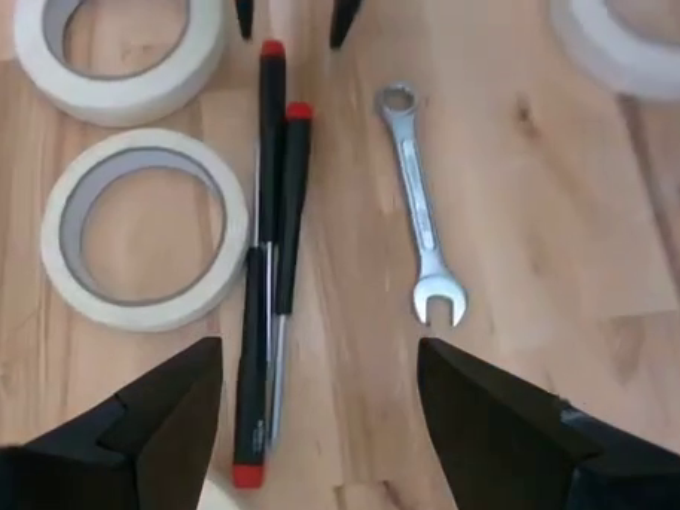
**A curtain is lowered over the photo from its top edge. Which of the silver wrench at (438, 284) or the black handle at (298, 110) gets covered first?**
The black handle.

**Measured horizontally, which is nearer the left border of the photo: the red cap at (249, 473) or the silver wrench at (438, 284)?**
The red cap.

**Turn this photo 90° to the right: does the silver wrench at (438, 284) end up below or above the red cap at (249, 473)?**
Below.

